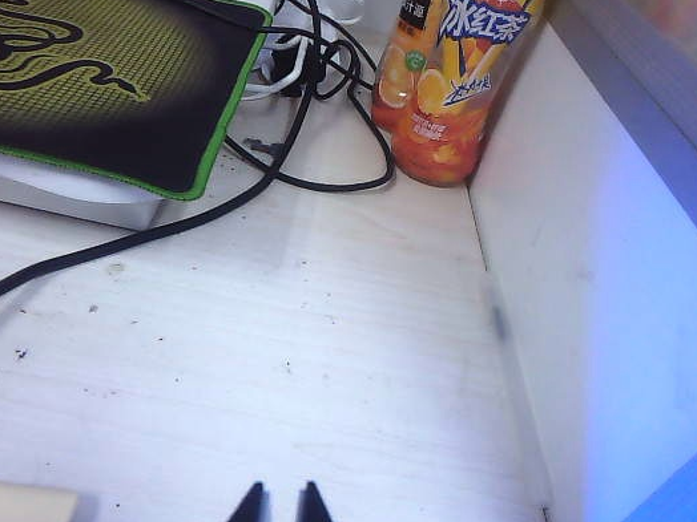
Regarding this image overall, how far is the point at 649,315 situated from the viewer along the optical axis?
231 millimetres

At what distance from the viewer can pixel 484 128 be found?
440 mm

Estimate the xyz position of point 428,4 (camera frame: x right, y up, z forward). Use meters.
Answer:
(0.057, 0.182, 0.426)

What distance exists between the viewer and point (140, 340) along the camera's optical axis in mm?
275

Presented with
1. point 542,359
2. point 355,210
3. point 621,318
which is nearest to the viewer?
point 621,318

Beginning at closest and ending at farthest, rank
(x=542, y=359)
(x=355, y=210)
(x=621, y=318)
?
(x=621, y=318) → (x=542, y=359) → (x=355, y=210)

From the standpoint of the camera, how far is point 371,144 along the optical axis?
0.477 m

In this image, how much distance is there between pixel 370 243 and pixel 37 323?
0.627ft

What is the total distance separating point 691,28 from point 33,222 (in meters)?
0.323

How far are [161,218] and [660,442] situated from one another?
0.865 ft

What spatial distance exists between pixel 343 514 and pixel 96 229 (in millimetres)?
193

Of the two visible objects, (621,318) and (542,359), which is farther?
(542,359)

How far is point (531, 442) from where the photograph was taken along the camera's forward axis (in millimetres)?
290

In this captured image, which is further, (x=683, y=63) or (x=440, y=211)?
(x=440, y=211)

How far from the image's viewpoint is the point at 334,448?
26.1 centimetres

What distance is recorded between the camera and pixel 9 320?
0.865 feet

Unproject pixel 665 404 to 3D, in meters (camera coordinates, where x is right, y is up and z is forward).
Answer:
(0.110, -0.050, 0.213)

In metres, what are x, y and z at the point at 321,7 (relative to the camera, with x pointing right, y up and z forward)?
(-0.028, 0.257, 0.608)

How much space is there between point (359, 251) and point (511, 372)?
0.112 meters

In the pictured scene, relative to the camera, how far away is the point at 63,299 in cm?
28.1

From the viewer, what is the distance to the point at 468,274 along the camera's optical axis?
38.1 cm

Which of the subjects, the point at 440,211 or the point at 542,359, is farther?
the point at 440,211

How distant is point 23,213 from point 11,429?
0.425 ft
